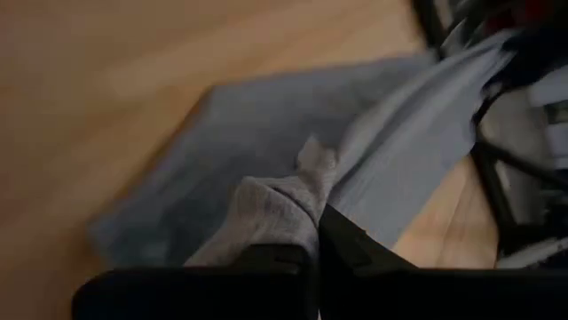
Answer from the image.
Please tell me whether pixel (461, 163) or pixel (17, 195) is farther from the camera.
pixel (461, 163)
Of pixel (266, 52) and pixel (24, 135), is the latter farther from the camera? (Y/N)
N
0.09 m: is pixel (79, 142) farther than that from the camera? (Y/N)
Y
Need depth of pixel (90, 99) from the camera.
roughly 0.16 m
Please compute the straight-line distance between pixel (91, 220) and pixel (90, 99).
roughly 0.07 m
